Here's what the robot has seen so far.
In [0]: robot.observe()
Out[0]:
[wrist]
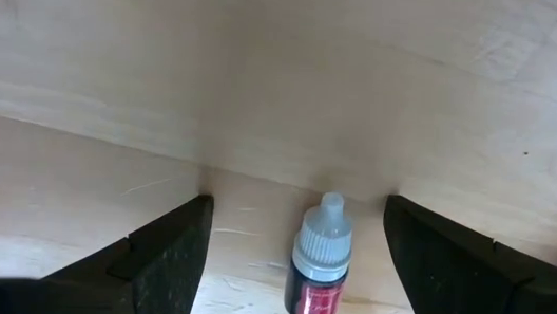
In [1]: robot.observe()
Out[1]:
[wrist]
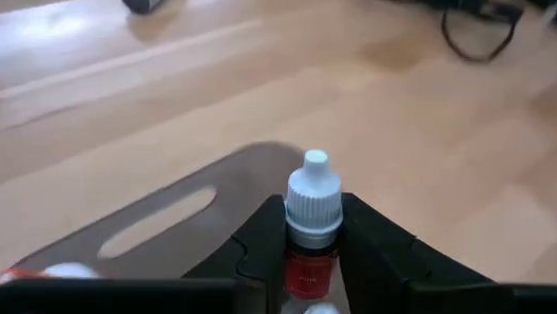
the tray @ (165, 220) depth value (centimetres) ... 22
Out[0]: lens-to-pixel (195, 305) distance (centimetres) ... 13
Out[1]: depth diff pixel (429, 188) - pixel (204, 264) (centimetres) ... 21
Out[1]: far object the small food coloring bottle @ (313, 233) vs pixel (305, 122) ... pixel (305, 122)
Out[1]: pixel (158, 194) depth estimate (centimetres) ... 23
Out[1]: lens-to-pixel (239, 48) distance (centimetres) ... 33
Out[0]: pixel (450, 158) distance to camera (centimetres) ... 10
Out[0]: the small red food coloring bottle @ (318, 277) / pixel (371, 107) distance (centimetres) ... 5
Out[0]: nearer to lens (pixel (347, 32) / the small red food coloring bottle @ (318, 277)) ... pixel (347, 32)
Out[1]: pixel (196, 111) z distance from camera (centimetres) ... 28
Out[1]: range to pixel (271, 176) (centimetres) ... 25
